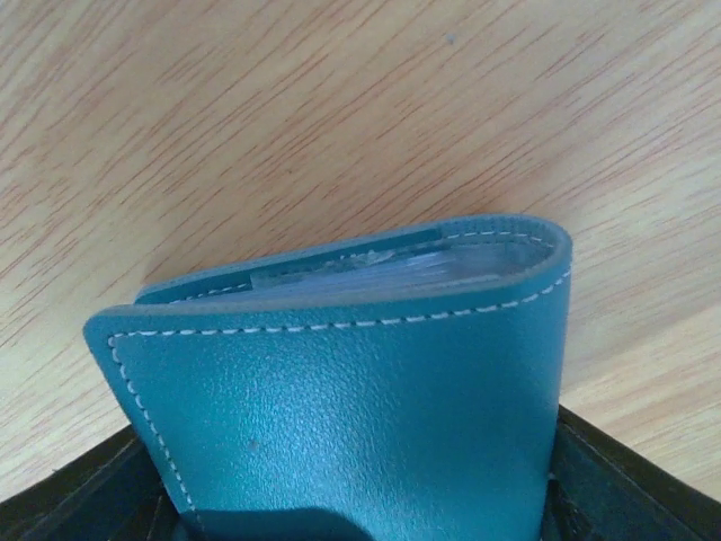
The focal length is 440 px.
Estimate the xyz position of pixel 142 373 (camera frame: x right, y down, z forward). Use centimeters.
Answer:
(-3.1, 1.5, 6.3)

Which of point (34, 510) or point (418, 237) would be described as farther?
point (418, 237)

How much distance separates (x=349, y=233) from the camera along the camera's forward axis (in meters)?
0.081

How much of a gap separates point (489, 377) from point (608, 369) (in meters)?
0.051

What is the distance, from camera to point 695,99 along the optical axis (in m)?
0.071

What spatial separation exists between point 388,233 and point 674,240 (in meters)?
0.054

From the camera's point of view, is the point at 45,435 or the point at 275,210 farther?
the point at 45,435

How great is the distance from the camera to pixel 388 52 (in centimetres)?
6.7

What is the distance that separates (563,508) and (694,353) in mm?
46

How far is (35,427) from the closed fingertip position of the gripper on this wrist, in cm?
7.7

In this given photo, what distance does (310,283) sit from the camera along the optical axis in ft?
0.254

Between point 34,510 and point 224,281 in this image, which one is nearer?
point 34,510

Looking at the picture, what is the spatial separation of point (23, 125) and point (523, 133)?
8.2 centimetres

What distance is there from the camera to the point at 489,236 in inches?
3.01

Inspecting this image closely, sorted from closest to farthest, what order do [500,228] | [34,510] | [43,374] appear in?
[34,510] → [500,228] → [43,374]

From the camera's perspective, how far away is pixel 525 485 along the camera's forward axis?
7.2 cm

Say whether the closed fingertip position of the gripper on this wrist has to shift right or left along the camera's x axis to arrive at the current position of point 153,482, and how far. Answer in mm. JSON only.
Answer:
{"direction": "left", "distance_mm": 36}

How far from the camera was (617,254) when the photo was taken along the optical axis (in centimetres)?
8.3

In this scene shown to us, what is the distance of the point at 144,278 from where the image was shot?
0.278ft

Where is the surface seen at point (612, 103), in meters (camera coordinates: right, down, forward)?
(0.041, -0.026, 0.071)

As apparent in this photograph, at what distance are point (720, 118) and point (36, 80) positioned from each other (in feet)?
0.361

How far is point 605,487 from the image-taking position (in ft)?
0.212

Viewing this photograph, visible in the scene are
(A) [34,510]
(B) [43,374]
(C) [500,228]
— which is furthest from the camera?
(B) [43,374]

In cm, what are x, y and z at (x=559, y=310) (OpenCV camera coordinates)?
(2.9, 0.6, 6.3)

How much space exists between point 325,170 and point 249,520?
0.059 m

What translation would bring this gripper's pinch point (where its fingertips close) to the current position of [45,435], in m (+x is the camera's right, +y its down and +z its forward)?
(-0.075, 0.006, 0.009)
